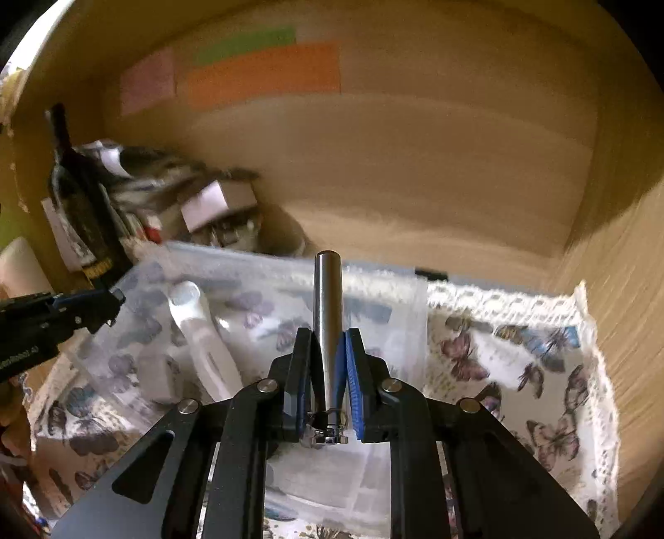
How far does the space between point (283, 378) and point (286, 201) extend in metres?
0.278

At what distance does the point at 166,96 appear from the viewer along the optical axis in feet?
0.835

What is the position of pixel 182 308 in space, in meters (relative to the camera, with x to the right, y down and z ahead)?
(-0.132, 0.031, 0.210)

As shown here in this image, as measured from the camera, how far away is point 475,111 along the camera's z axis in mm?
191

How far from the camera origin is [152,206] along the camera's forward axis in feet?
0.816

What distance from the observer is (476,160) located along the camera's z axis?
0.740ft

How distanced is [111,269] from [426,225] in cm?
41.8

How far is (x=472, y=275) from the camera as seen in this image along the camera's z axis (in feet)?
1.016

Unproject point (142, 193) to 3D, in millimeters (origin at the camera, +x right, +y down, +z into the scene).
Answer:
(-219, -97, 238)

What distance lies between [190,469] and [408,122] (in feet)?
0.993

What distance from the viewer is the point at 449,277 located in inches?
10.90

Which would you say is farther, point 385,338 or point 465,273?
point 465,273

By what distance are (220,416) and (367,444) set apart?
0.131 metres

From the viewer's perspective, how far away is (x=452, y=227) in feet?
0.931

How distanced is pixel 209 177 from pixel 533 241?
1.381 ft

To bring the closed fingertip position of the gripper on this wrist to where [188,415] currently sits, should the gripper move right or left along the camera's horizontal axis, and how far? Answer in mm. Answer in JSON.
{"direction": "left", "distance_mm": 42}

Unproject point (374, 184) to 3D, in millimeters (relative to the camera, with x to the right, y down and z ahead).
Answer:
(57, -105, 282)

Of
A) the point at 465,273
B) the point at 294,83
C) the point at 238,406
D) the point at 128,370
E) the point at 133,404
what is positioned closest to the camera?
the point at 238,406

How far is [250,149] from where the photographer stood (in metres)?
0.292

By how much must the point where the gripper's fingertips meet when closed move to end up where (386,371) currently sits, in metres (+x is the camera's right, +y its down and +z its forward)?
(0.021, -0.001, -0.041)

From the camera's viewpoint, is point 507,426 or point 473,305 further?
point 473,305

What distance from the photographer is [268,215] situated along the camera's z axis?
0.347 metres

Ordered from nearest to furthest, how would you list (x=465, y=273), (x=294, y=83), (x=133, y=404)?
(x=133, y=404)
(x=294, y=83)
(x=465, y=273)

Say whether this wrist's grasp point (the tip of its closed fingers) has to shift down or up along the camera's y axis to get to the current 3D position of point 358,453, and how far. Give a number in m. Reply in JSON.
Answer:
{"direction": "down", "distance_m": 0.089}

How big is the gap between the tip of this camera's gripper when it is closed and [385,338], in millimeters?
115

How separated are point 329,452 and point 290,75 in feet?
1.173

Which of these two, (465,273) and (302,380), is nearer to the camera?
(302,380)
